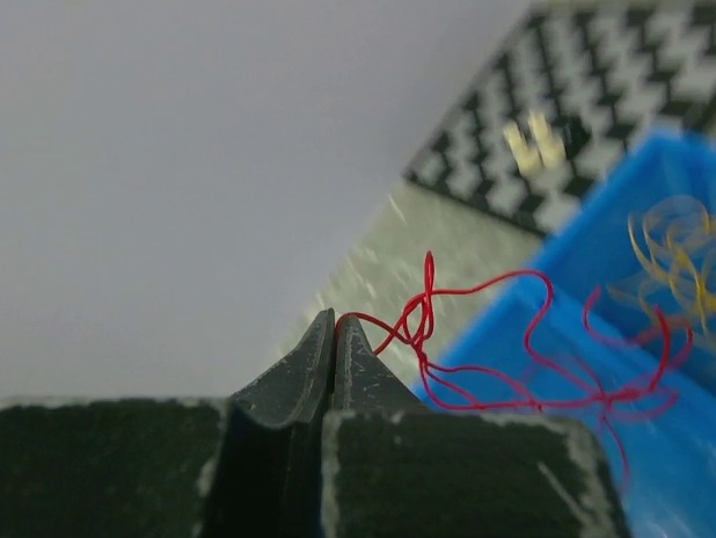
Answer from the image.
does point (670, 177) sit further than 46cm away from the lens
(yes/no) No.
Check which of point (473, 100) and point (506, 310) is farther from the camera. Point (473, 100).
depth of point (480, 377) 38.0cm.
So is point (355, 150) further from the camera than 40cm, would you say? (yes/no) Yes.
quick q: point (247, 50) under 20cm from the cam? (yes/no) No.
